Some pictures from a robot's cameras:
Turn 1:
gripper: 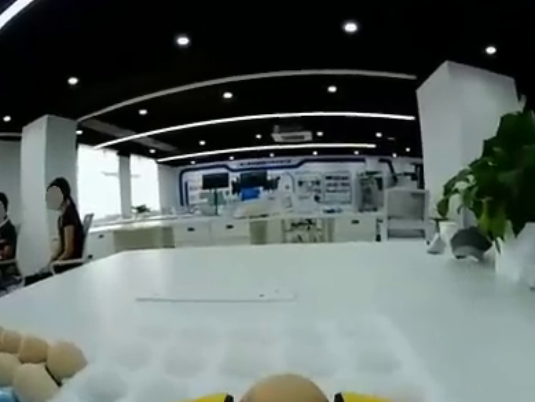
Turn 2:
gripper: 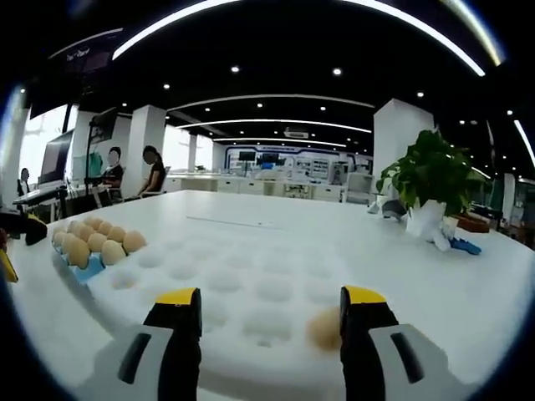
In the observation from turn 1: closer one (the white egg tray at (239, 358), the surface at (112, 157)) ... the white egg tray at (239, 358)
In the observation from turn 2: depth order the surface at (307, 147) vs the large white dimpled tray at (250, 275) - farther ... the surface at (307, 147)
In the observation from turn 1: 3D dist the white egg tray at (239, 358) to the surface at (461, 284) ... 1.5 feet
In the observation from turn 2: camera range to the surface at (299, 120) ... 15.9 feet
